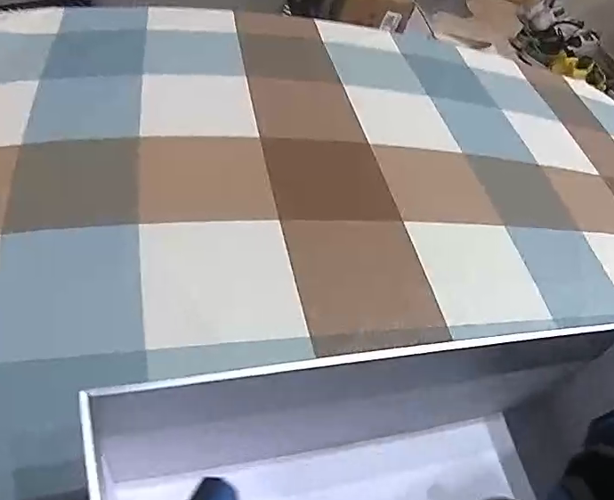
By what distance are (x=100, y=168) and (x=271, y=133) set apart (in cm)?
9.5

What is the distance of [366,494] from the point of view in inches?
6.77

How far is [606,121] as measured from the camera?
1.480ft

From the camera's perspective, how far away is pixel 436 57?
42.4cm

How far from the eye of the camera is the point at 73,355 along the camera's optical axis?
186mm

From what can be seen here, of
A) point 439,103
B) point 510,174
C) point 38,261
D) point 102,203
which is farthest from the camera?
point 439,103

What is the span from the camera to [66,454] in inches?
6.33

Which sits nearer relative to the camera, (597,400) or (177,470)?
(177,470)

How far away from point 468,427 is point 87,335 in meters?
0.151

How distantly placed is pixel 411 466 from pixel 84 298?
0.140 m

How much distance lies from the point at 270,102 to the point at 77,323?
180 mm

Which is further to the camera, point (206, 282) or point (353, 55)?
point (353, 55)

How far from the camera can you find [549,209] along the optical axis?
0.320 metres

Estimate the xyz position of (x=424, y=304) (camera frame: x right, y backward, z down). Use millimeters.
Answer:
(52, -239, 24)

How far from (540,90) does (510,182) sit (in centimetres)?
17.7

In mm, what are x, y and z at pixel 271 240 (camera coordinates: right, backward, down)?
(-16, -245, -5)

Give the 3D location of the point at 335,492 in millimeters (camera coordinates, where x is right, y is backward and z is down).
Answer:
(8, -171, 80)

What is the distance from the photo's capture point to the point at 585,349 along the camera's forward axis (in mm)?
175

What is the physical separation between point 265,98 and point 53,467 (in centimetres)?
23.4

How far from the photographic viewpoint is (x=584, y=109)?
453 millimetres

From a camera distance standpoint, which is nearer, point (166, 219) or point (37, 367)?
point (37, 367)

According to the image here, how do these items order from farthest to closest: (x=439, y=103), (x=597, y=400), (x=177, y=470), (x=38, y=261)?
(x=439, y=103), (x=38, y=261), (x=597, y=400), (x=177, y=470)

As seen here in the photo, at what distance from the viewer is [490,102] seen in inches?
15.58
